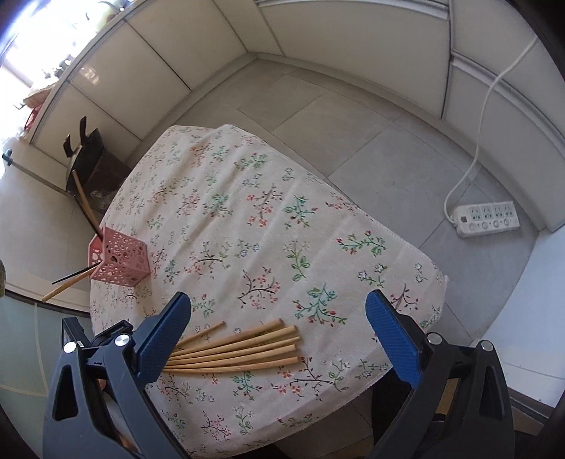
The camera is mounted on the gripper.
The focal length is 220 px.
1. How far from the camera would you say pixel 292,410 is?
Looks like 17.6 centimetres.
2. How far from the camera would you say pixel 424,129 is?
Looks like 48.3 centimetres.
3. How far from the camera would you say pixel 376,90 is?
Looks like 55.1 centimetres.
4. How far from the camera would you say pixel 293,82 is?
Looks like 76.7 centimetres.
